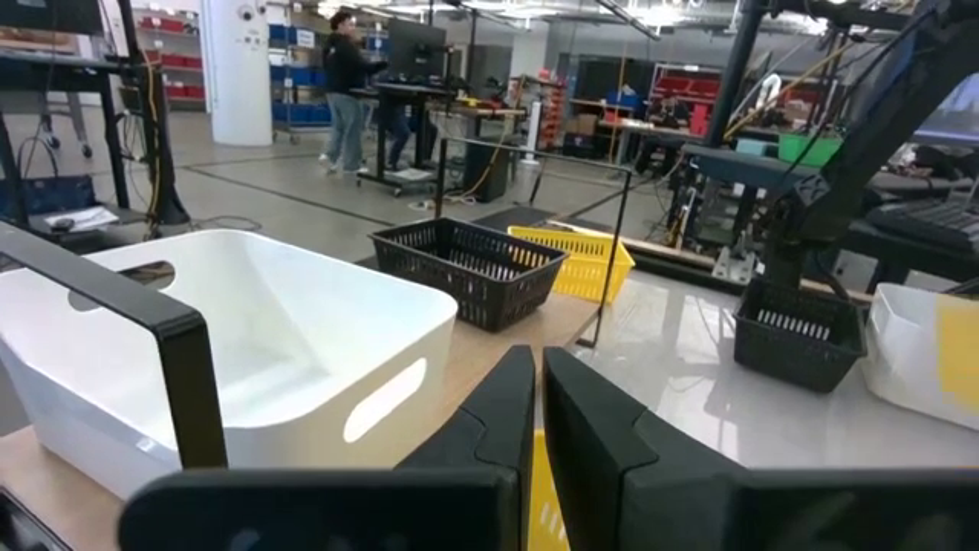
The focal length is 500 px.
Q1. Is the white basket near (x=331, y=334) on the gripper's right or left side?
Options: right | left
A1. left

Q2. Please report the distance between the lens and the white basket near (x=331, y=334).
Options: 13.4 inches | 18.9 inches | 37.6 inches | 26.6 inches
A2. 13.4 inches

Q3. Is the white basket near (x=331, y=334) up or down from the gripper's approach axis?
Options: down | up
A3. down

